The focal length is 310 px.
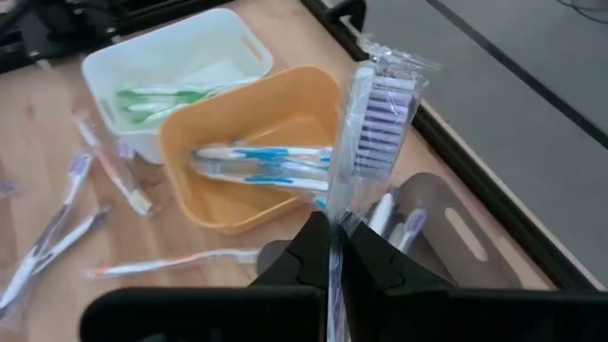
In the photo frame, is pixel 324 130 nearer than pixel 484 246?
No

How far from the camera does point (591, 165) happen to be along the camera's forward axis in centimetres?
152.1

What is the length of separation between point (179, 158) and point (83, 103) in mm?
215

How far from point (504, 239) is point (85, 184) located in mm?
502

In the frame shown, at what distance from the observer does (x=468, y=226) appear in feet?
1.07

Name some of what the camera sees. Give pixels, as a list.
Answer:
- wrapped purple-bristled toothbrush (366,120)

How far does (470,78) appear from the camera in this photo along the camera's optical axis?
5.889ft

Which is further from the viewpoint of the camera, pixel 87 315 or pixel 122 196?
pixel 122 196

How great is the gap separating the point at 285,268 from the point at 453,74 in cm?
204.8

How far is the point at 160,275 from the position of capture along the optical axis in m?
0.33

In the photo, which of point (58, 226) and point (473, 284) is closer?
point (473, 284)

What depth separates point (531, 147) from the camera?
1.58m

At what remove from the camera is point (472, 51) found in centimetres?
189.5

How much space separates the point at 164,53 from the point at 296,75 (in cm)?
19.0

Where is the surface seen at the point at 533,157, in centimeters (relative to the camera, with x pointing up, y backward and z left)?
(7.5, -154.9, -116.2)

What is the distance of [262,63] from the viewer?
1.271 feet

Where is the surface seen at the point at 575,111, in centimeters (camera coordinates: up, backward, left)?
(32.4, -163.7, -145.2)

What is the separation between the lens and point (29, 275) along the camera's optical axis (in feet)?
1.02
